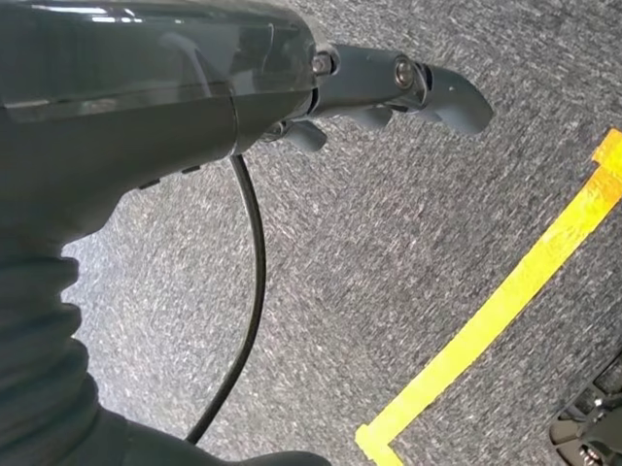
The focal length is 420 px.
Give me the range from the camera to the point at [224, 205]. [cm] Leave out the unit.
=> 88.2
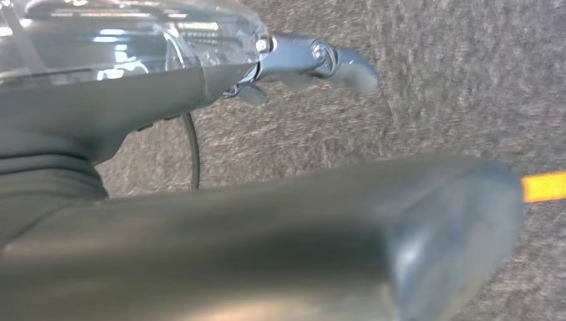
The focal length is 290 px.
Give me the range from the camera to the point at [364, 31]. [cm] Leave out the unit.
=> 63.1
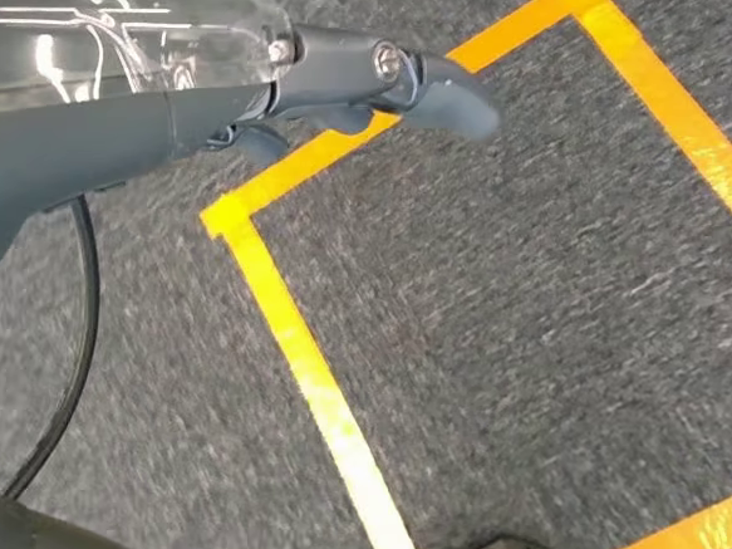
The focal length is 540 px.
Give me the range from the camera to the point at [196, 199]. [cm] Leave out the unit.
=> 69.9
